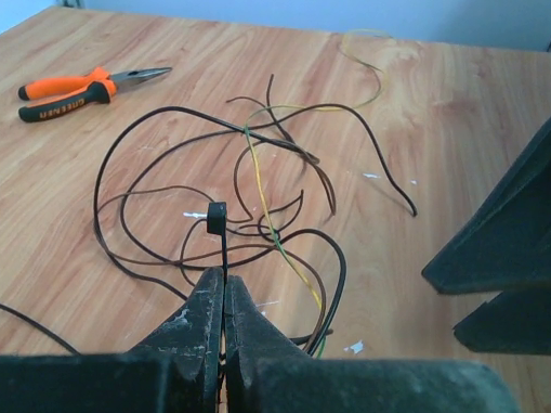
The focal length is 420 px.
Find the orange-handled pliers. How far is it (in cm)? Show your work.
Position in the image: (67, 94)
Edges: (46, 99), (170, 68)
Apparent span = √((170 - 46)² + (99 - 68)²) = 128 px
Real span ≈ 13.5 cm
Depth = focal length × real span / apparent span = 420 × 13.5 / 128 = 44.3 cm
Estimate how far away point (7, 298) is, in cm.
26.9
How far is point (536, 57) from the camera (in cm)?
47.8
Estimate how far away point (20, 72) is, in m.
0.502
